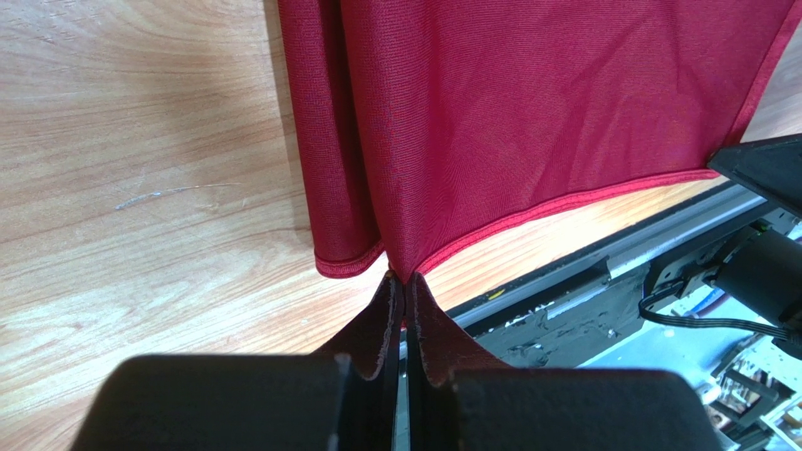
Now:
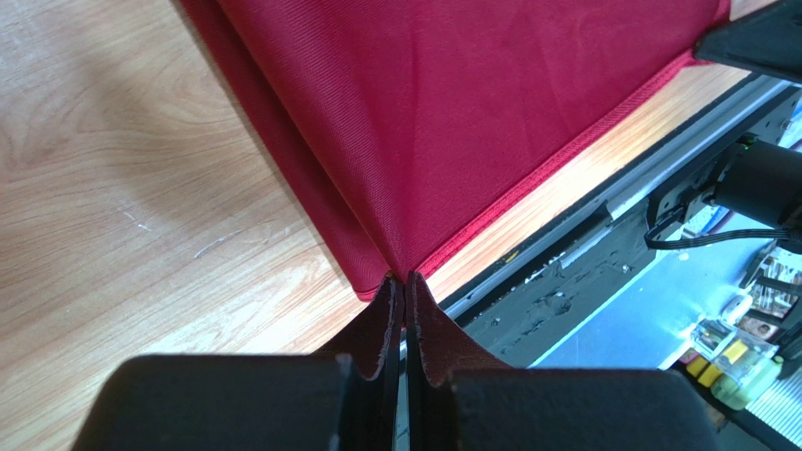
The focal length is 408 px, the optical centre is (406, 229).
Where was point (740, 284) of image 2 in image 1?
[713, 372]
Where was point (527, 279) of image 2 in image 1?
[508, 323]
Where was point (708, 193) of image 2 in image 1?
[711, 273]
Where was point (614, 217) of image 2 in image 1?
[612, 275]
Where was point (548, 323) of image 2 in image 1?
hidden
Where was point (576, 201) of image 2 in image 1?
[577, 249]
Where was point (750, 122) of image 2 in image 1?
[765, 209]
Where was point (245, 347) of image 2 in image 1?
[165, 333]
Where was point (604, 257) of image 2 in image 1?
[592, 317]
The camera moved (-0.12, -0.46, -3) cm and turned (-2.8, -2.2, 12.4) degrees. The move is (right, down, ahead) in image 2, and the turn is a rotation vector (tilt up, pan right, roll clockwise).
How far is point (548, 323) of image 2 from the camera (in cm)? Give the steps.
Match in image 1: hidden, so can't triangulate
Depth by eye ≈ 34.3 cm
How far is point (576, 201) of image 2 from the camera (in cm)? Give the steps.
Match in image 1: (577, 249)
Lens distortion: small
With the camera's turn undone = (577, 249) rotated by (2.8, 2.2, -12.4) degrees = (594, 190)
Shift in x = 594 - 576 = 18 px
Pixels from centre = 594 - 406 = 188 px
Depth = (focal length × move right - pixels from centre × move ahead) / shift = (408 × (-0.12) - 188 × (-3)) / 18 = (-48.96 - (-564)) / 18 = 515.04 / 18 = 28.6 cm
